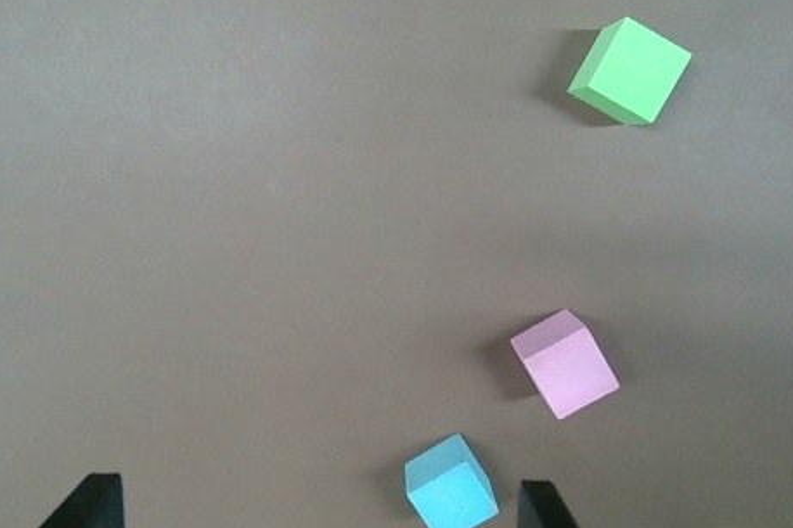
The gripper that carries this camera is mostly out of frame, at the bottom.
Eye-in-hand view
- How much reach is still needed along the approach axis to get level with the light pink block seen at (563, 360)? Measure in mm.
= 398
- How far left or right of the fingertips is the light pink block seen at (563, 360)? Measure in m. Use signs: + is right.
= 0.178
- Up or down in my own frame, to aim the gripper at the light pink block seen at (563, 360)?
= down
